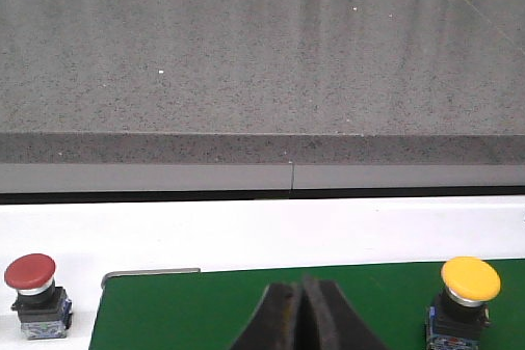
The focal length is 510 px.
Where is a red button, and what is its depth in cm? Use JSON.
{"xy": [32, 270], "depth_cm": 41.9}
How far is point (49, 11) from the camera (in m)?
0.803
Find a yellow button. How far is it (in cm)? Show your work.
Position in the image: (469, 277)
Endpoints: (443, 278), (499, 278)
Span in the image = 499 - 443 = 56 px
Actual span ~ 3.8 cm
Distance = focal length * actual span / span in the image = 510 * 3.8 / 56 = 34.6 cm
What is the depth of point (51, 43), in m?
0.713
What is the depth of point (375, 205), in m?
0.631
